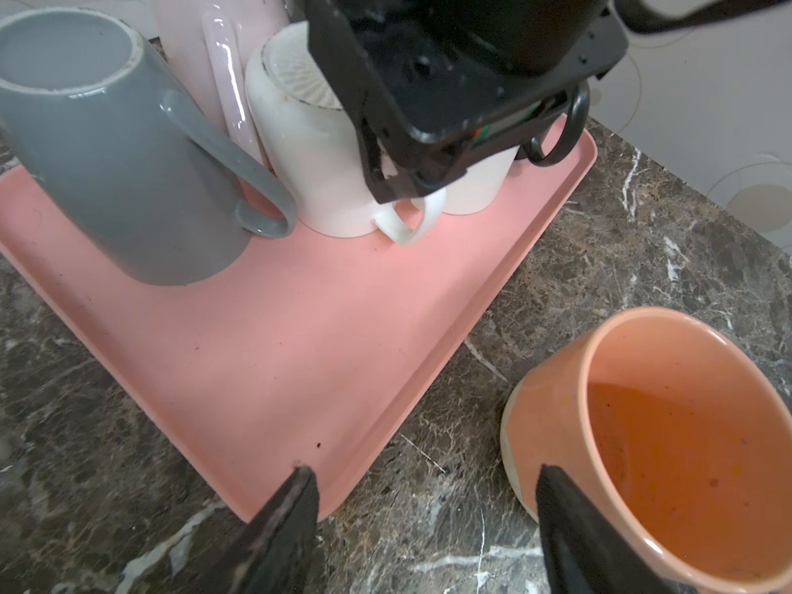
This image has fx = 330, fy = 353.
1. Going straight to the pale pink mug at pixel (187,40) from the upright orange mug at pixel (676,436), does the wrist move toward the image's right or left side?
A: right
B: left
B
2. Discarding the one that sits lower in the picture, which of the grey mug at pixel (111,169) or the upright orange mug at pixel (676,436) is kept?
A: the grey mug
B: the upright orange mug
A
3. If this photo were flipped left to right, which half would the upright orange mug at pixel (676,436) appear in, right or left?
A: left
B: right
A
4. Looking from the bottom of the picture upward, is the grey mug at pixel (111,169) seen earlier than the upright orange mug at pixel (676,436)?
A: no
B: yes
A
5. From the camera's view, to which side is the grey mug at pixel (111,169) displaced from the gripper, left or right?
A: right
B: left
B
6. In the camera image, does the pale pink mug at pixel (187,40) fail to be on the gripper's left?
A: yes
B: no
B
